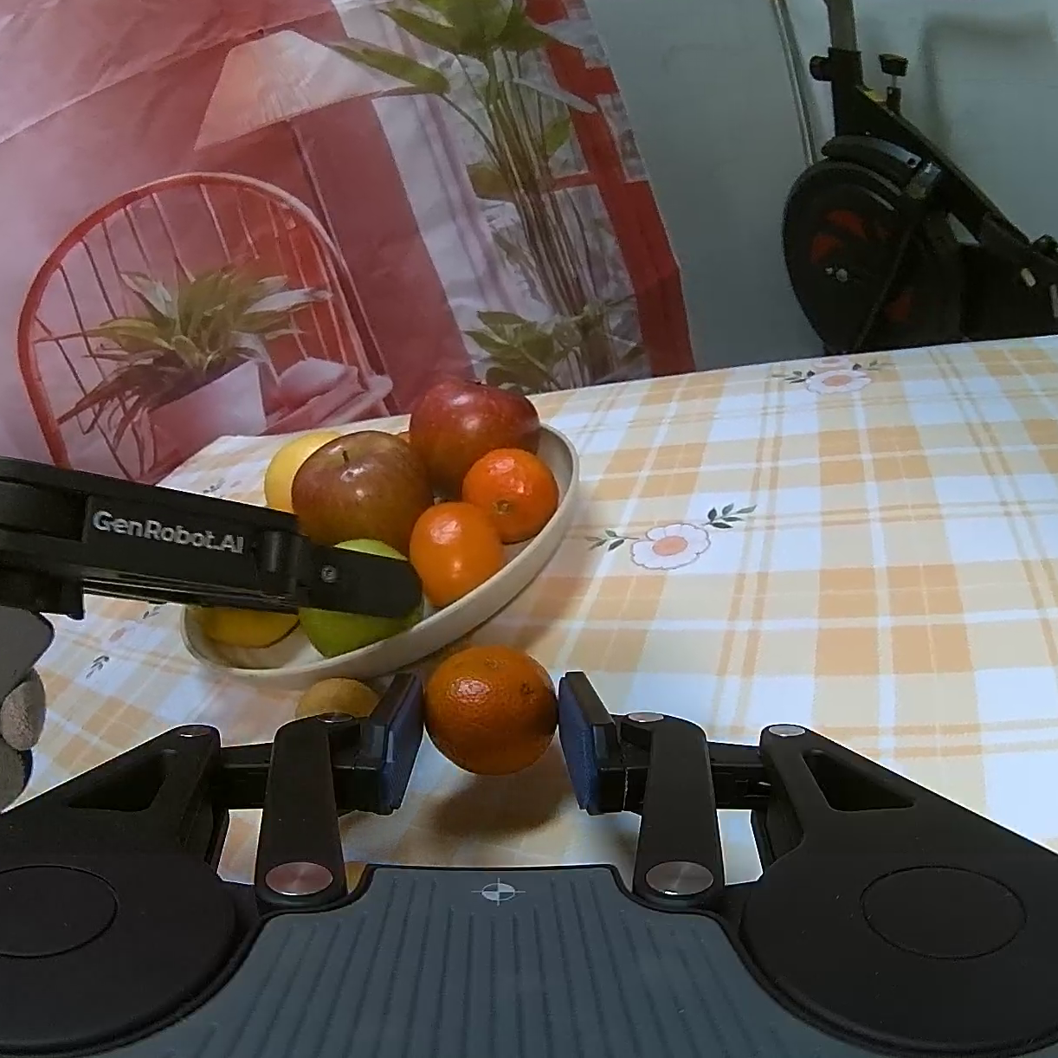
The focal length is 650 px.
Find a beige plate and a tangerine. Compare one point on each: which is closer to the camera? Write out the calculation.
Beige plate: at (445, 622), depth ≈ 21.1 cm
Tangerine: at (488, 699), depth ≈ 13.4 cm
Compare the depths: 13.4 < 21.1
Closer: tangerine
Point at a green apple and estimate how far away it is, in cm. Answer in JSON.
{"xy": [335, 634], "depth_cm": 21.0}
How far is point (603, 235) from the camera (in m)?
0.860
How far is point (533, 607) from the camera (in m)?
0.243
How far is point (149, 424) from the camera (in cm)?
67.0
